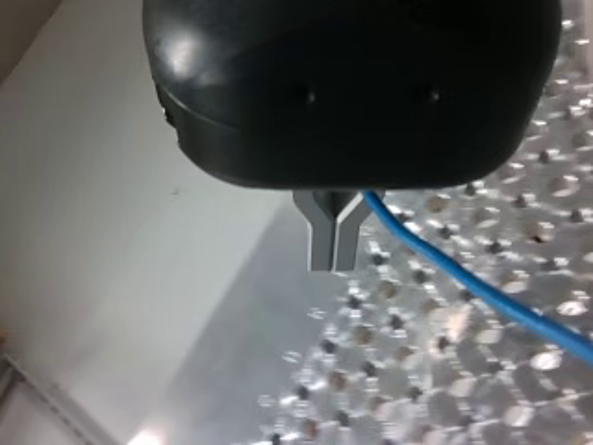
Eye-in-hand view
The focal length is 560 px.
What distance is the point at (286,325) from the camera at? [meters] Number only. 0.233
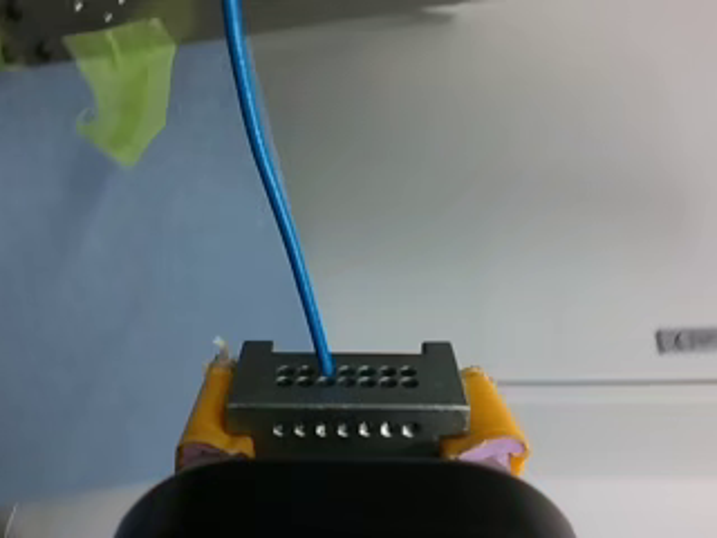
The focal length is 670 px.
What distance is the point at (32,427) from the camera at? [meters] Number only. 0.755
